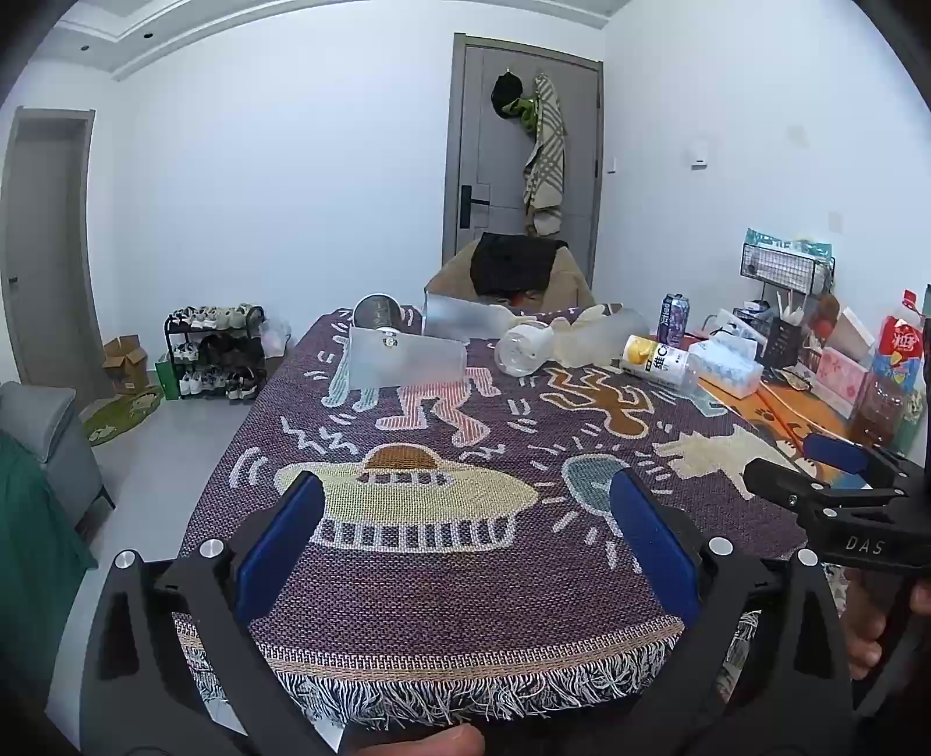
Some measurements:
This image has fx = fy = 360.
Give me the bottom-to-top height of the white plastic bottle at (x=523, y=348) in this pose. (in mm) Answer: 61
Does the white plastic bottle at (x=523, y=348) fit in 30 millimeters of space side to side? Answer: nope
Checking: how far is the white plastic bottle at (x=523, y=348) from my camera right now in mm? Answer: 494
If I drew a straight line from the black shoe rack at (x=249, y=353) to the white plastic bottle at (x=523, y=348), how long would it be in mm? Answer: 1776
